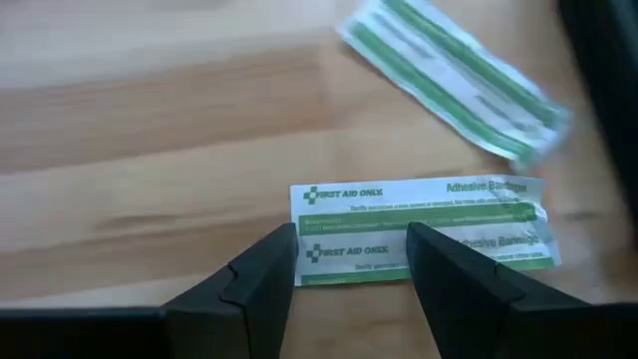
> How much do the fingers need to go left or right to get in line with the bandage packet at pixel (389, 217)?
Right by 0.013m
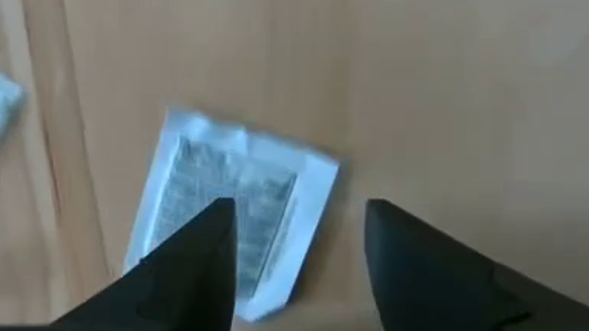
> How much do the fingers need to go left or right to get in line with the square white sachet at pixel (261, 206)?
Left by 0.010m
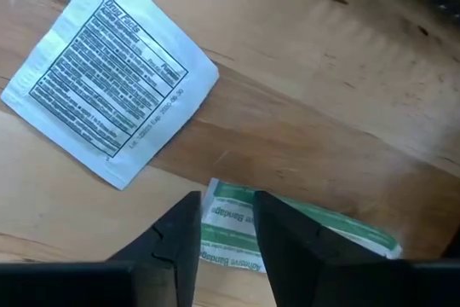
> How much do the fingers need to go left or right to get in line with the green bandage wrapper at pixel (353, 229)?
Right by 0.057m
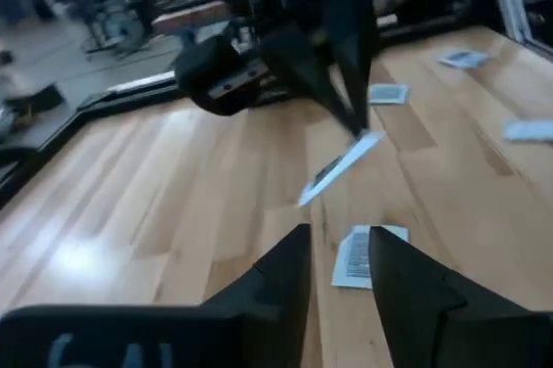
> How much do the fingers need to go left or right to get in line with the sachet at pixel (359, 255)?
Right by 0.023m
